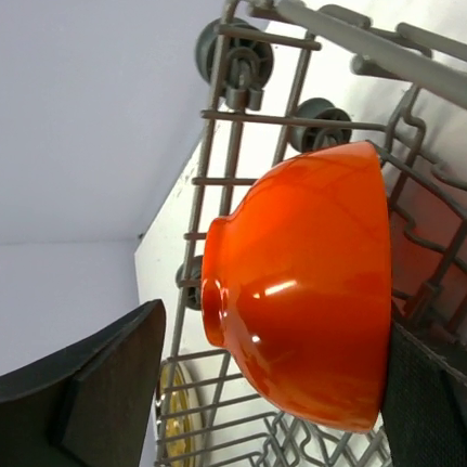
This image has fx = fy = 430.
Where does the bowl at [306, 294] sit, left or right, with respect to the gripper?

right

